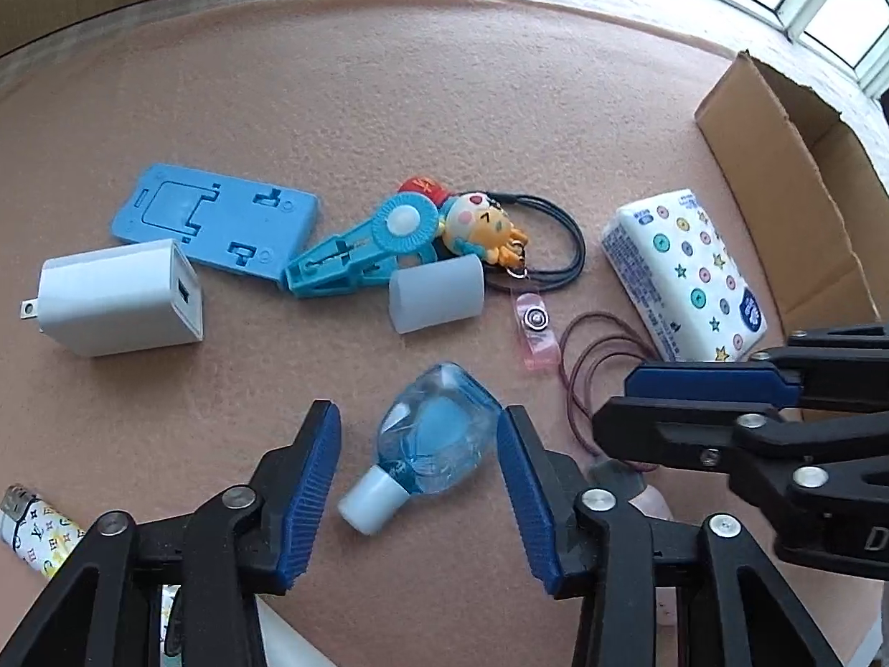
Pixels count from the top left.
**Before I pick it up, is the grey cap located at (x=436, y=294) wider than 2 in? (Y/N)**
N

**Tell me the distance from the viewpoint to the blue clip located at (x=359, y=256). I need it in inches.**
4.8

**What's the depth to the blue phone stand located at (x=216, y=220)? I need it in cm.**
13.1

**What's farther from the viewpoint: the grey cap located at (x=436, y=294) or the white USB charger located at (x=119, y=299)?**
grey cap

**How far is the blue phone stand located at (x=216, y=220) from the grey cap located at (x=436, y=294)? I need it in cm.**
7.5

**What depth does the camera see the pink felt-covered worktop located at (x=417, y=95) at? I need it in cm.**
18.1

